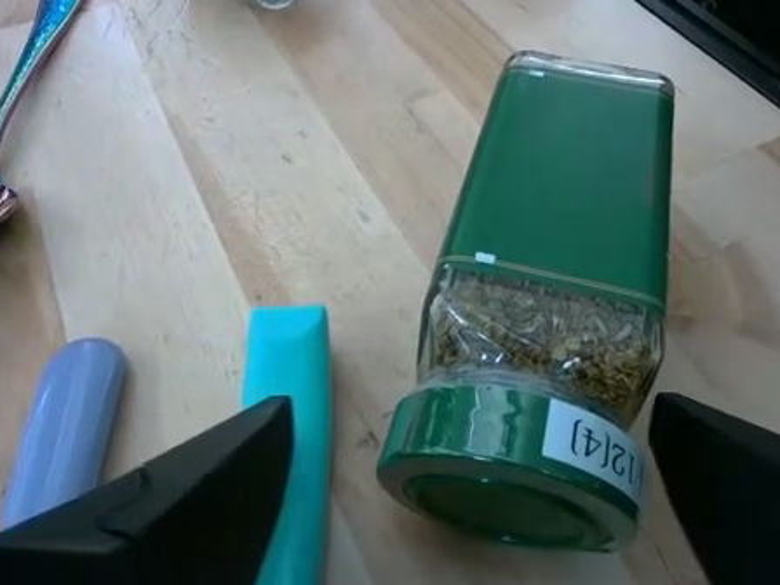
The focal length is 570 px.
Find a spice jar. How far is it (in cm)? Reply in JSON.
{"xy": [512, 458], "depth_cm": 8.1}
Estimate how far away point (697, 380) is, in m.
0.14
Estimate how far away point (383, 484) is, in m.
0.10
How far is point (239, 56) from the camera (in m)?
0.21
